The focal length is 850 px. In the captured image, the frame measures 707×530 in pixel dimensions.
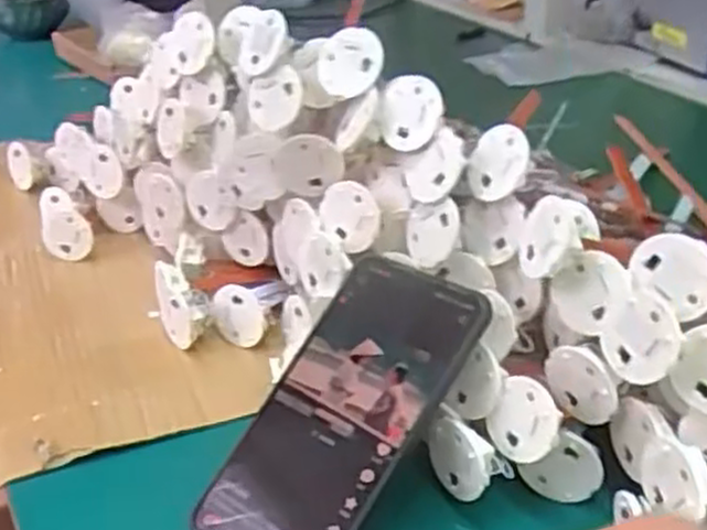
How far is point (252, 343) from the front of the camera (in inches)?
19.96

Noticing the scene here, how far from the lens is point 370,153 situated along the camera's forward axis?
47.7cm

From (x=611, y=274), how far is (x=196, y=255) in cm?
27.6

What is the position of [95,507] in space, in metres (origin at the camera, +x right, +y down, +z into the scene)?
(-0.137, 0.129, 0.443)

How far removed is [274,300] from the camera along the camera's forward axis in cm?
54.1

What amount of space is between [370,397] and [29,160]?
0.40 metres

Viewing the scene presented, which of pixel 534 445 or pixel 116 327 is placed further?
pixel 116 327

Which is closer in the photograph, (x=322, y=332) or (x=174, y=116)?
(x=322, y=332)

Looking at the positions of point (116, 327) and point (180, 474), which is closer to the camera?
point (180, 474)

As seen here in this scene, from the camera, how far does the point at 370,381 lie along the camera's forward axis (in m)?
0.40

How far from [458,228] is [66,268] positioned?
0.30 meters

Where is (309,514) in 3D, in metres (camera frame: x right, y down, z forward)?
(-0.019, 0.110, 0.373)

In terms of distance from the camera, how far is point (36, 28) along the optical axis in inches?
39.21

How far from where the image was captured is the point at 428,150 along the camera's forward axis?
1.452 feet

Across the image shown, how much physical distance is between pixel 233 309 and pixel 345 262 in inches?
3.50

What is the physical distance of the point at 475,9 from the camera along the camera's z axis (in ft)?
3.95

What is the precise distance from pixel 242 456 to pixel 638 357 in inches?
7.30

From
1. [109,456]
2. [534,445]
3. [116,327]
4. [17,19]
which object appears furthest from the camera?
[17,19]

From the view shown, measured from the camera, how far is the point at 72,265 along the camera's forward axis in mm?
595

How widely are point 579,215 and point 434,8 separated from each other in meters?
0.88

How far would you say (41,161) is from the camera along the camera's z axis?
0.66 metres

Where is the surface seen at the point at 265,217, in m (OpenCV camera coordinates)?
(-0.056, -0.030, 0.538)

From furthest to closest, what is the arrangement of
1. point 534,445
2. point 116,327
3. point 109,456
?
1. point 116,327
2. point 109,456
3. point 534,445
